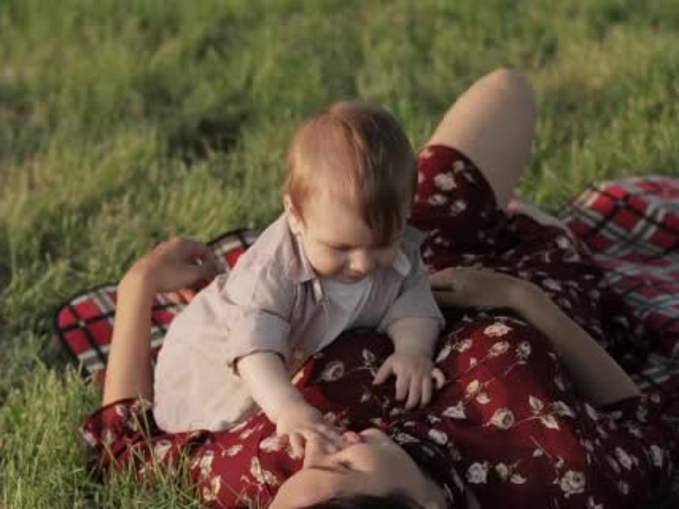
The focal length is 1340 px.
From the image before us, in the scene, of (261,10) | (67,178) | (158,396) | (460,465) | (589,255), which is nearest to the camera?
(460,465)

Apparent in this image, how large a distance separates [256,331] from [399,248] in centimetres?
34

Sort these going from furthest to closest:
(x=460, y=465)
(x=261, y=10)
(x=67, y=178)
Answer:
(x=261, y=10) > (x=67, y=178) > (x=460, y=465)

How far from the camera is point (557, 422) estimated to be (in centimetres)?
237

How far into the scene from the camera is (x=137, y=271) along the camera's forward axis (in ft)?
10.1

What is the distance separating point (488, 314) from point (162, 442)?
706 millimetres

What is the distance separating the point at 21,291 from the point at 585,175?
1773mm

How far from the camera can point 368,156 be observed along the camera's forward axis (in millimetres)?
2330

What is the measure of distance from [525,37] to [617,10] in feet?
1.61

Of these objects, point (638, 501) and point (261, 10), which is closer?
point (638, 501)

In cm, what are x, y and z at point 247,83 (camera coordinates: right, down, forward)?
(-35, -65, 509)

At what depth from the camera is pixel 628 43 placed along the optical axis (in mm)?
5070

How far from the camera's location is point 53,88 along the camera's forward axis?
5.13 meters

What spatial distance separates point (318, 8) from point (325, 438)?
3.87 m

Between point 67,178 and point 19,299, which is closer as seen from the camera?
point 19,299

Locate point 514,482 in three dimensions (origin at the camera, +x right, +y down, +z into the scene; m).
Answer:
(0.30, 0.39, 2.31)

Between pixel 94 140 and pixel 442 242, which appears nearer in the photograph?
pixel 442 242

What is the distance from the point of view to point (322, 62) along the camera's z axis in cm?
520

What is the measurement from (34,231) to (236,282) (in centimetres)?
155

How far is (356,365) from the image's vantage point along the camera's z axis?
2527mm

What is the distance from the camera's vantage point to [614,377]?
274 cm

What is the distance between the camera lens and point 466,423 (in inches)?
94.8

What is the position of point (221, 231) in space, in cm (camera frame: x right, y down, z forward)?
(-34, -7, 391)
